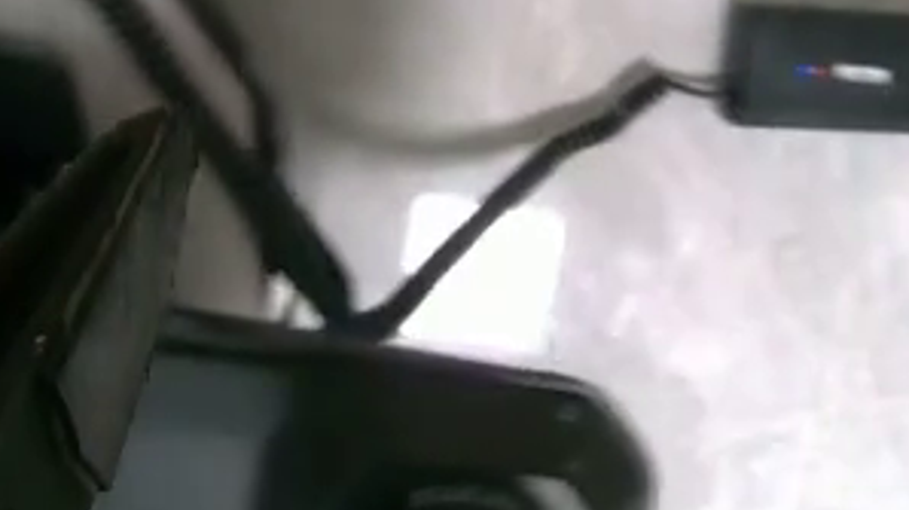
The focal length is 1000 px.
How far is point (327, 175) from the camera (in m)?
0.821
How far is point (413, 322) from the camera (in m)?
0.863
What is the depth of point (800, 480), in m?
0.944
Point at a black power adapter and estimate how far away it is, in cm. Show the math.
Location: (834, 65)
Edge pixels: (846, 129), (853, 7)
Size in the image = √((853 − 846)² + (129 − 7)²) = 122 px
Real size ≈ 9.8 cm
Depth = focal length × real size / size in the image = 1000 × 9.8 / 122 = 80.3 cm
